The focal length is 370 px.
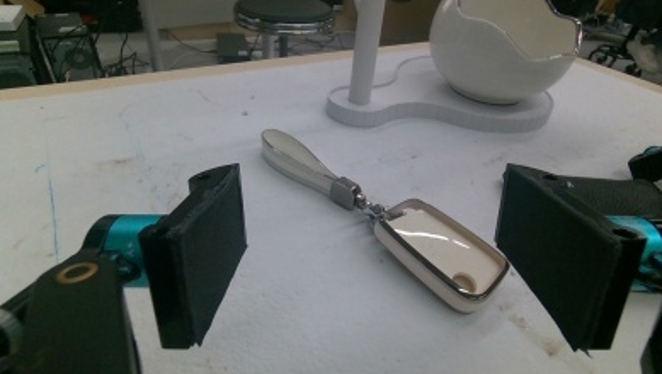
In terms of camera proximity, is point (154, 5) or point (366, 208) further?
point (154, 5)

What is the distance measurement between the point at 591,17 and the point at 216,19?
360.4 cm

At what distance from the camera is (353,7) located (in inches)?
105.93

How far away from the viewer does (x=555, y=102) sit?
16.13 inches

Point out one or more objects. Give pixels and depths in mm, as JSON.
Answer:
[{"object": "key fob", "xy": [436, 252], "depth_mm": 191}]

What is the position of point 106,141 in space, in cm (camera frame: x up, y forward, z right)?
(3.3, 27.2, -16.4)

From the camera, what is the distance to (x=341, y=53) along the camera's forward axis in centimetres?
47.3

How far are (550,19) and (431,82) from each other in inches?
5.14

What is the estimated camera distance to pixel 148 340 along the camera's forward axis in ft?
0.520

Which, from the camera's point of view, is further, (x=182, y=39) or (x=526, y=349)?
(x=182, y=39)

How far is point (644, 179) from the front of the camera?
0.881ft

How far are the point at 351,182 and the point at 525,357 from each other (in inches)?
5.11

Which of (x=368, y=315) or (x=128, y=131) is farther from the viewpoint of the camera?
(x=128, y=131)

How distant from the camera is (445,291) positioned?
0.180 meters

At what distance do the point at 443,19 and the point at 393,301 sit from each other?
26.8 cm

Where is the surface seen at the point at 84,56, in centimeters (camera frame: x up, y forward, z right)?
(47.1, 133.9, -89.1)

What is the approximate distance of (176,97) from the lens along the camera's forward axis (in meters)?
0.336

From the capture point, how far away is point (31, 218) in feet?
0.681
